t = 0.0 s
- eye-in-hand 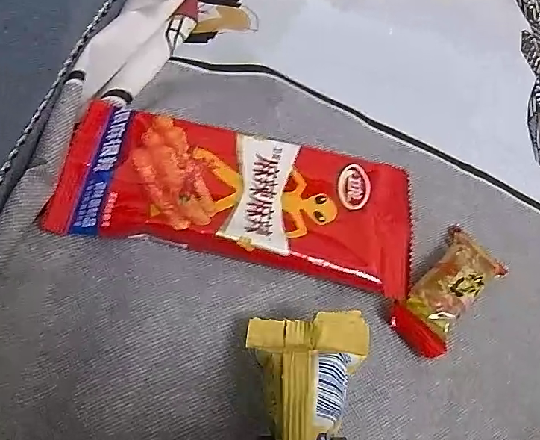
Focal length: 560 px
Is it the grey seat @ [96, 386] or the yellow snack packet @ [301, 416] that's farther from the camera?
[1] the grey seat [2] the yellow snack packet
[1]
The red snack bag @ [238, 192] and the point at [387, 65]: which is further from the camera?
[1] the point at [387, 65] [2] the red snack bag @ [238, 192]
[1]
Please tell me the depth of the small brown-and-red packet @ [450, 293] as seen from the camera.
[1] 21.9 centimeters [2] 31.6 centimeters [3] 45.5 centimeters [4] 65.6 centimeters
[1]
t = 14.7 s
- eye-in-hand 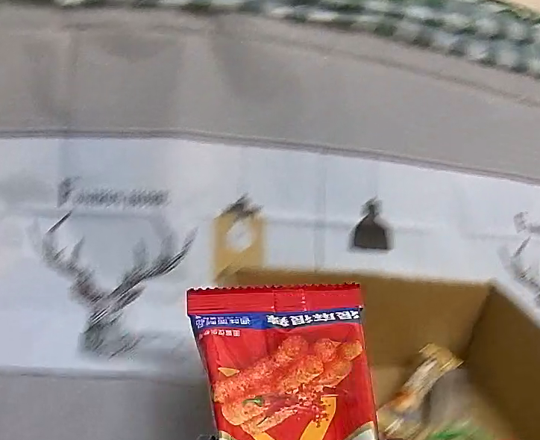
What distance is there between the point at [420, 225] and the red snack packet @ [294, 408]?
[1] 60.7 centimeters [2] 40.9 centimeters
[1]
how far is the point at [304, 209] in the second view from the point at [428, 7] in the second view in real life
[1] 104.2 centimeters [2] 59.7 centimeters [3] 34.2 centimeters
[3]
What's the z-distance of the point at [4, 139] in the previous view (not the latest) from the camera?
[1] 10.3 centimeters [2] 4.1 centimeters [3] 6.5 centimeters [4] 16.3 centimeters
[4]
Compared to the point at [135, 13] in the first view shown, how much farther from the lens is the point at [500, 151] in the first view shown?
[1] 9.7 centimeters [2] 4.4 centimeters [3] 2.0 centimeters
[2]
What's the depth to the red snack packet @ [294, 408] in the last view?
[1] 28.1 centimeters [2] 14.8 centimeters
[2]
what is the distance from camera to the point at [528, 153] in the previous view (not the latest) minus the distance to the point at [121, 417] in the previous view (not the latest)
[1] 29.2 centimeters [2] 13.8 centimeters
[2]
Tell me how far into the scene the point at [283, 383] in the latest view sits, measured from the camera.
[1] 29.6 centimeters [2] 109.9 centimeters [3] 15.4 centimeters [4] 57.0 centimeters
[3]
